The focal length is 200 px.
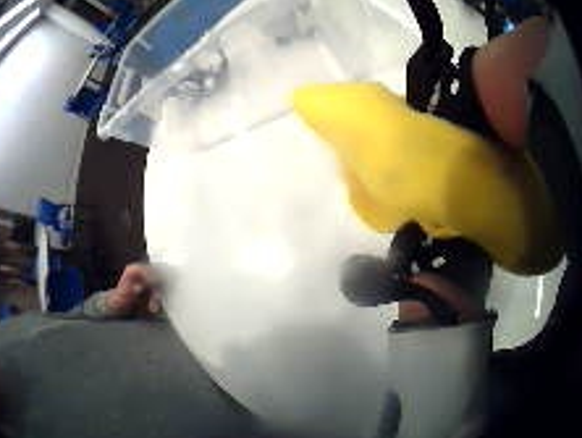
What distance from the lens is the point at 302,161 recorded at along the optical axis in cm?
28.6

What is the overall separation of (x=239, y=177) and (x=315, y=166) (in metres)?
0.124

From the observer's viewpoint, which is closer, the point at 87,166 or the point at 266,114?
the point at 266,114

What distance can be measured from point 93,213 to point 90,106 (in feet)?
4.559

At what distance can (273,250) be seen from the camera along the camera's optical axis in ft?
0.953

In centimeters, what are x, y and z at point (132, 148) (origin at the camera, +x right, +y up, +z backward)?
(-165.4, 68.4, -161.9)

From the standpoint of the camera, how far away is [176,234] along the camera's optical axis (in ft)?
1.149

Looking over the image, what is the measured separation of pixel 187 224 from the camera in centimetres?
34.4

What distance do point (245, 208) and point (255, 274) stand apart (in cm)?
10.0

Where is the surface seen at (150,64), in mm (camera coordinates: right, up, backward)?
(-307, 340, -293)

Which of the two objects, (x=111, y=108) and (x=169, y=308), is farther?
(x=169, y=308)

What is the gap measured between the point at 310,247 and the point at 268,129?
0.635 ft

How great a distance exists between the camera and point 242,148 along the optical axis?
1.050 ft

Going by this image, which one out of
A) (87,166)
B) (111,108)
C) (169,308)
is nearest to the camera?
(111,108)

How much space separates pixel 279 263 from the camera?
286mm

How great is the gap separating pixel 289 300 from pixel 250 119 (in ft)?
0.908

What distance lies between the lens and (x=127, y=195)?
157.9 centimetres

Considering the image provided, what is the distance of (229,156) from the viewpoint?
327mm

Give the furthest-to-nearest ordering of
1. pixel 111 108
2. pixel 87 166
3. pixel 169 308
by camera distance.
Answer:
pixel 87 166
pixel 169 308
pixel 111 108

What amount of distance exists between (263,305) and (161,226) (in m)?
0.259

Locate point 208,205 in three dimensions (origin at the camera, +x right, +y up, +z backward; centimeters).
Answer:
(-14.1, 1.9, -33.2)

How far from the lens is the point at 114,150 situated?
1762 millimetres
